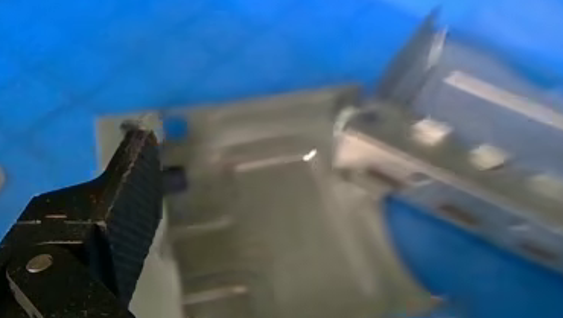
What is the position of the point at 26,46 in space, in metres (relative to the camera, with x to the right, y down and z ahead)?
(-0.138, -0.062, 0.365)

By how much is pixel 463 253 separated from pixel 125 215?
0.181 meters

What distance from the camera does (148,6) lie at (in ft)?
1.272

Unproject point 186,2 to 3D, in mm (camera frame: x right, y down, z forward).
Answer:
(-56, -93, 390)

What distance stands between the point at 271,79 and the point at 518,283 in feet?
0.513

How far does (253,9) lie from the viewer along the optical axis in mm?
385

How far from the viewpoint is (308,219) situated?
0.934 feet

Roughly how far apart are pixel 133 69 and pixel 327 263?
154 mm

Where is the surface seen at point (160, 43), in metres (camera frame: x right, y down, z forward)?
(-0.066, -0.064, 0.364)

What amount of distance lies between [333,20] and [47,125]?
16.4 cm

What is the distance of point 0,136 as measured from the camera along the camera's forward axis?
0.319m

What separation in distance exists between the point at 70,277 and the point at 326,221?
185 mm

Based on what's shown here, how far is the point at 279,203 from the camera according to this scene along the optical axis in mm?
291

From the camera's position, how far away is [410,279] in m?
0.267

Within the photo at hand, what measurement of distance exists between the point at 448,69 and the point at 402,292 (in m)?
0.134

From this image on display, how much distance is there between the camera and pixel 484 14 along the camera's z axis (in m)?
0.356

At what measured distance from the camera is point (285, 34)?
0.369m

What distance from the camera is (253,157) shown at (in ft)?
1.002
